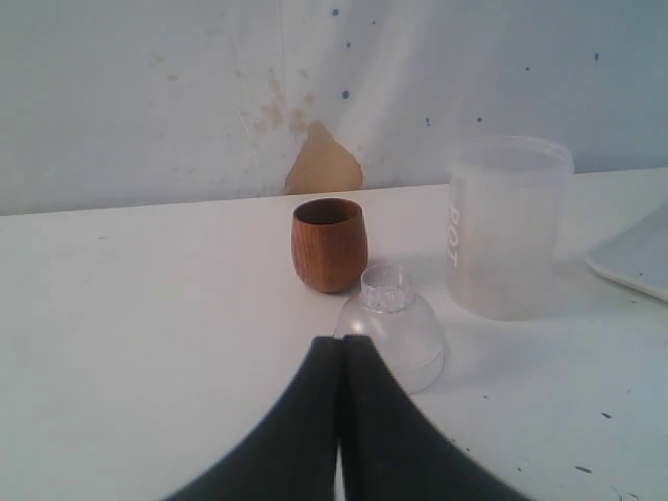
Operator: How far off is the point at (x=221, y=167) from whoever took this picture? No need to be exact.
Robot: around 68 centimeters
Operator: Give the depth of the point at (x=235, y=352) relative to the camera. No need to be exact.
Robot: around 42 centimeters
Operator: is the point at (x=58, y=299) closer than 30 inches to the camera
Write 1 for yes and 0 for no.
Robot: 1
